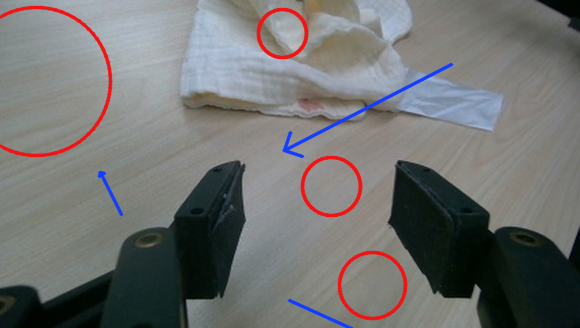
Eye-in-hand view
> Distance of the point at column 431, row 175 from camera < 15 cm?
yes
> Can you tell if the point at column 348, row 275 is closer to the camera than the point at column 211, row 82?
yes
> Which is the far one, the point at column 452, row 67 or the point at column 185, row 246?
the point at column 452, row 67
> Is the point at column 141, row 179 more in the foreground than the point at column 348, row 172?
yes
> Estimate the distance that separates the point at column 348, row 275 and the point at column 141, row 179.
~11.4 cm
